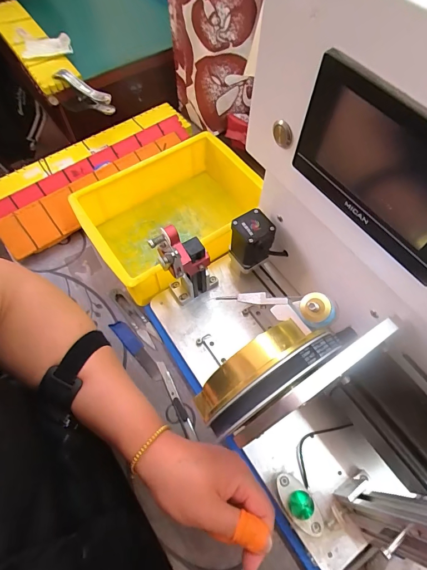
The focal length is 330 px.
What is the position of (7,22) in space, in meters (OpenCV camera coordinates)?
(-0.527, -0.671, 0.845)

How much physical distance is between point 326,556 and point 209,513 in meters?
0.15

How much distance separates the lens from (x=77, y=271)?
50.7 centimetres

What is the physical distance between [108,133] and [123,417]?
543mm

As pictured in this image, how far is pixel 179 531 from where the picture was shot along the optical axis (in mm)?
346

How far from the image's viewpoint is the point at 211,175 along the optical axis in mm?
569

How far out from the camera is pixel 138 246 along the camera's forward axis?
502mm

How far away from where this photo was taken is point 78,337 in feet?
1.12

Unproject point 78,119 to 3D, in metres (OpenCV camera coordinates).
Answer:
(-0.275, -0.336, 0.674)

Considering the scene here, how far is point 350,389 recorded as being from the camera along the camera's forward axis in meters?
0.30

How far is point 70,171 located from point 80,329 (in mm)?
342

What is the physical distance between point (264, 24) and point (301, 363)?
23.6cm

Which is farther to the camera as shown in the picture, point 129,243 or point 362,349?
point 129,243

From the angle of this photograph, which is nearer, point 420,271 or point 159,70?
point 420,271

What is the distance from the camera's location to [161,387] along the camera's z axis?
16.47 inches

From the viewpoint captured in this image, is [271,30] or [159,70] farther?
[159,70]

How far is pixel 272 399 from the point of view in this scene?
213mm

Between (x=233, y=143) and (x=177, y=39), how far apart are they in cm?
22.1

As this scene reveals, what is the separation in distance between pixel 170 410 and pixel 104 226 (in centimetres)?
31.0

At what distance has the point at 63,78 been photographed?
61.7 cm

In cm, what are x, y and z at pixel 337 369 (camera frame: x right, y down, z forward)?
(8.0, 5.4, 21.3)

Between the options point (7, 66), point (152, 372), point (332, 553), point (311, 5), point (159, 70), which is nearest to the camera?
point (311, 5)

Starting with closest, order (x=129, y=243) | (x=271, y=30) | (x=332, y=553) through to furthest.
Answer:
1. (x=271, y=30)
2. (x=332, y=553)
3. (x=129, y=243)
